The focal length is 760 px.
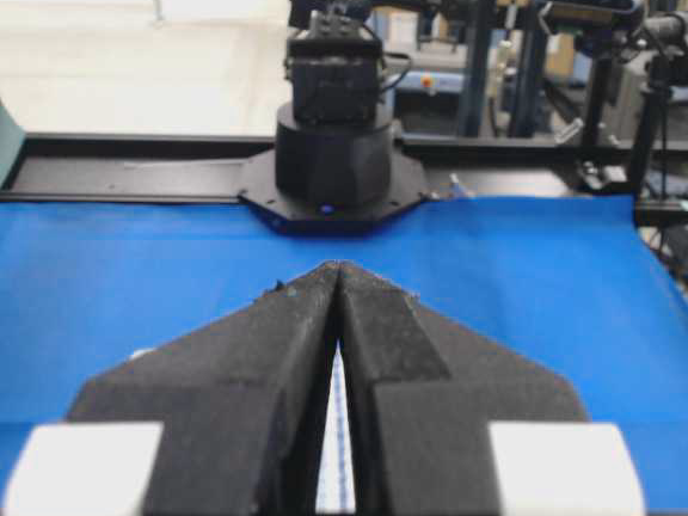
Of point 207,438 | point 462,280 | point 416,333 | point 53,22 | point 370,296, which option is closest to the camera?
point 207,438

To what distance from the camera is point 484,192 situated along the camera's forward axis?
87.6 cm

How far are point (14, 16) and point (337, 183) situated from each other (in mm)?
4806

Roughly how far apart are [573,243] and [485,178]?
0.176m

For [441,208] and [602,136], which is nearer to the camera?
[441,208]

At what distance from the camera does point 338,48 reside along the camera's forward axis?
2.305 ft

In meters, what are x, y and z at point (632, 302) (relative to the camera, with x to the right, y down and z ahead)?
(0.257, 0.040, 0.681)

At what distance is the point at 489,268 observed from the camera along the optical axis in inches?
28.46

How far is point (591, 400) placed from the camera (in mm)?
572

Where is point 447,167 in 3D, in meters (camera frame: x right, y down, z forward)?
(0.126, -0.110, 0.932)

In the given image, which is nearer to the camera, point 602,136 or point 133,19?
point 602,136

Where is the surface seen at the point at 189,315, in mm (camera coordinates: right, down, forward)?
(-132, 50, 649)

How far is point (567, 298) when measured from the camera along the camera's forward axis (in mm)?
685

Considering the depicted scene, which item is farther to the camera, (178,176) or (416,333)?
(178,176)

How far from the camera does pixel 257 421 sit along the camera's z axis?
7.3 centimetres

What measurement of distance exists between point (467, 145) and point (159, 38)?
4.022 meters

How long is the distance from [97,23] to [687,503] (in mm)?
4935

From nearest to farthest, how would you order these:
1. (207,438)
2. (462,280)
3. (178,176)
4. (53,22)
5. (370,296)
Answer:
(207,438) < (370,296) < (462,280) < (178,176) < (53,22)

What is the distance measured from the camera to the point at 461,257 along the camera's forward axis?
739mm

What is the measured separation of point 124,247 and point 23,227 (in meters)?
0.119

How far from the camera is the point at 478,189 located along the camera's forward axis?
2.902ft

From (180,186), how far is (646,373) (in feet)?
1.717

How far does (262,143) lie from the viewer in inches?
36.46
